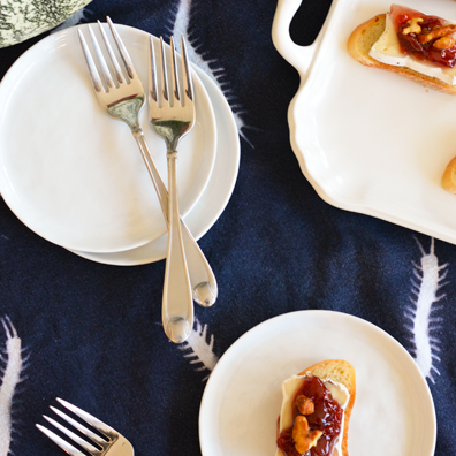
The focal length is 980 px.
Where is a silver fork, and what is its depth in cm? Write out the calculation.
Pixel: (172, 131)
Edge pixels: (172, 39), (179, 341)
Size in pixels = sqrt((179 - 172)**2 + (341 - 39)**2) = 302 px
Actual size ~ 18.8 cm
Distance = focal length * actual size / size in pixels = 980 * 18.8 / 302 = 61.0 cm
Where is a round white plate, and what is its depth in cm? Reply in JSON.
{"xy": [372, 430], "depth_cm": 61.3}
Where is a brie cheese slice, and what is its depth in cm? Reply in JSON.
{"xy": [287, 423], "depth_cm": 59.0}
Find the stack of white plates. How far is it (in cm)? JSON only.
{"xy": [100, 157], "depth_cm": 61.6}
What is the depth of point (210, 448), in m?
0.608
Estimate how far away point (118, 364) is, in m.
0.626
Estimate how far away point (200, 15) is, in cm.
65.4
